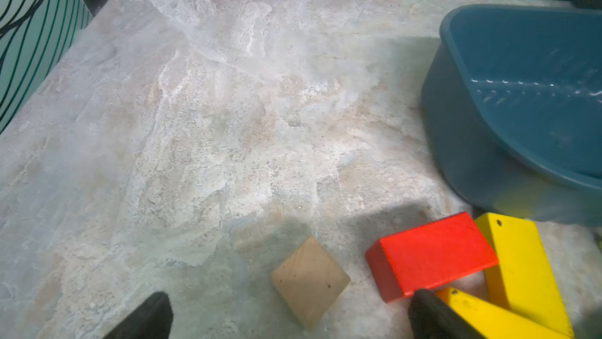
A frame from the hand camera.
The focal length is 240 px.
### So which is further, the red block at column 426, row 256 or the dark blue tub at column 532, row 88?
It's the dark blue tub.

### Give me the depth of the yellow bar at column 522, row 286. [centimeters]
Around 13.1 centimeters.

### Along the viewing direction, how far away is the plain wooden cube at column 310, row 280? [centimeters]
I'd estimate 11.7 centimeters.

